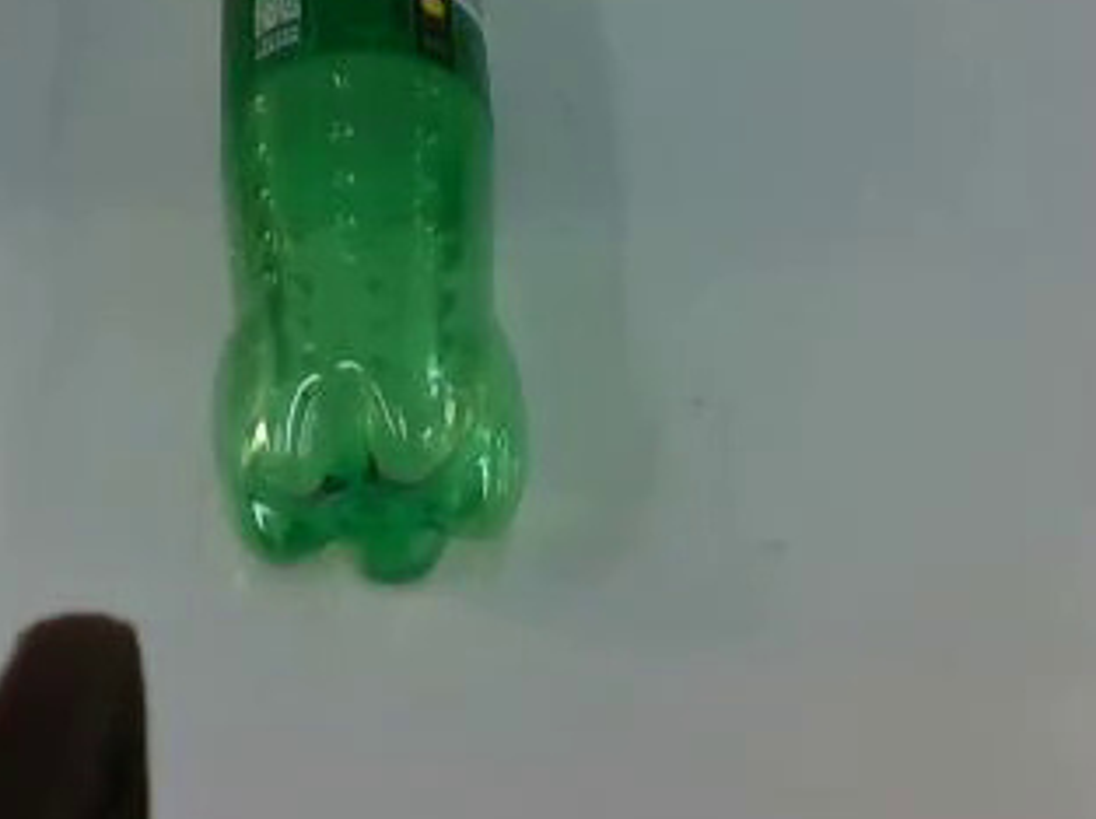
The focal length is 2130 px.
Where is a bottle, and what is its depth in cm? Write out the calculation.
Pixel: (369, 397)
Endpoints: (225, 138), (488, 138)
Apparent span = 488 − 225 = 263 px
True span ≈ 5.6 cm
Depth = focal length × true span ÷ apparent span = 2130 × 5.6 ÷ 263 = 45.4 cm
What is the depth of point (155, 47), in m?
0.537
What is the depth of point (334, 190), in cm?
43.3
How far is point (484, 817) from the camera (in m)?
0.403
